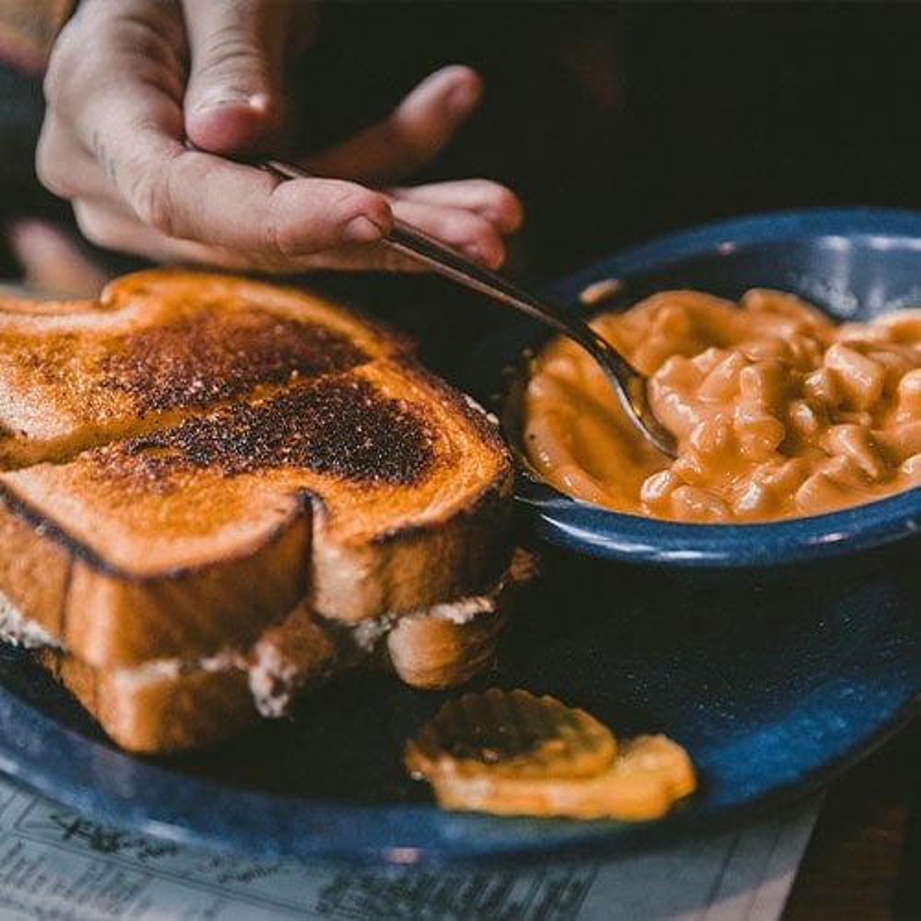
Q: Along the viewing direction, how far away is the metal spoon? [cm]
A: That's 44.3 centimeters.
